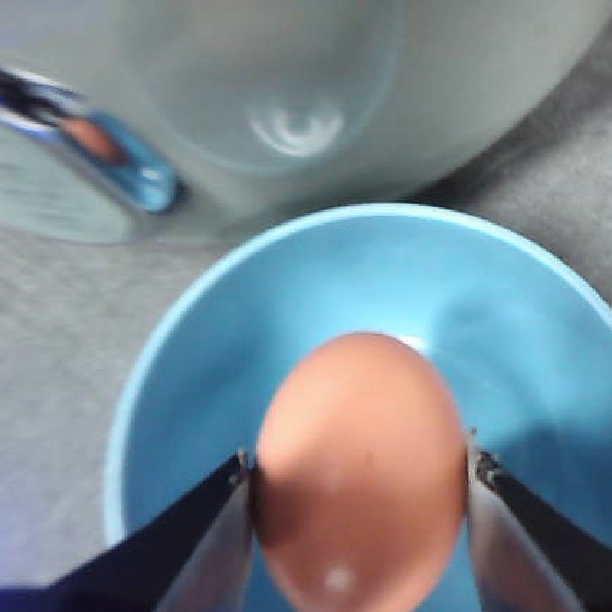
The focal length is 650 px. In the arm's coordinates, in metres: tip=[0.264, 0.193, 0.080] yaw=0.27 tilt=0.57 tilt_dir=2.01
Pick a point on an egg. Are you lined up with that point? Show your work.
Egg: at (359, 483)
Going straight down, the gripper lands at: (366, 499)
Error right in the image ≈ 0.000 m
Error up in the image ≈ 0.003 m
Image right, in the arm's axes = (cos(yaw), sin(yaw)) = (cos(0.27), sin(0.27)) = (0.964, 0.267)
Image up, in the arm's axes = (-sin(yaw), cos(yaw)) = (-0.267, 0.964)
Move = error right × image right + error up × image up = 0.000 × (0.964, 0.267) + 0.003 × (-0.267, 0.964) = (-0.001, 0.003) m
Target = tip + move = (0.264, 0.193) + (-0.001, 0.003) = (0.263, 0.196) m
Distance to move = √((-0.001)² + 0.003²) = 0.003 m
Lined up (within 0.02 m)? 0.003 < 0.02, so yes
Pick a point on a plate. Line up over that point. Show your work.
Plate: at (568, 375)
Going straight down, the gripper lands at: (366, 499)
Error right in the image ≈ 0.045 m
Error up in the image ≈ 0.029 m
Image right, in the arm's axes = (cos(yaw), sin(yaw)) = (cos(0.27), sin(0.27)) = (0.964, 0.267)
Image up, in the arm's axes = (-sin(yaw), cos(yaw)) = (-0.267, 0.964)
Move = error right × image right + error up × image up = 0.045 × (0.964, 0.267) + 0.029 × (-0.267, 0.964) = (0.036, 0.040) m
Target = tip + move = (0.264, 0.193) + (0.036, 0.040) = (0.300, 0.233) m
Distance to move = √(0.036² + 0.040²) = 0.054 m
Lined up already (within 0.02 m)? 0.054 ≥ 0.02, so no
